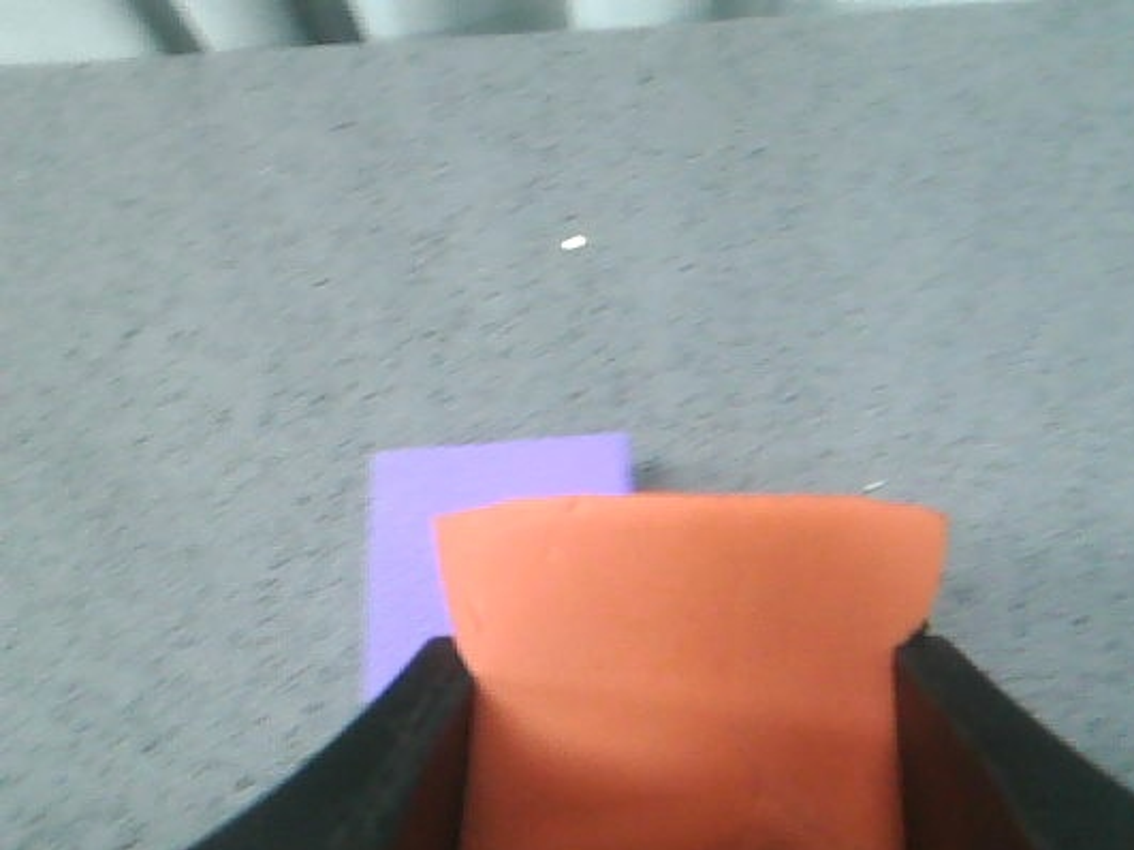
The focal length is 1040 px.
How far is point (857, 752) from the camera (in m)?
0.107
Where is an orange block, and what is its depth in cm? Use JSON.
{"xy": [680, 844], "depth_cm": 10.3}
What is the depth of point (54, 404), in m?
0.330
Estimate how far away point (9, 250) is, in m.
0.359
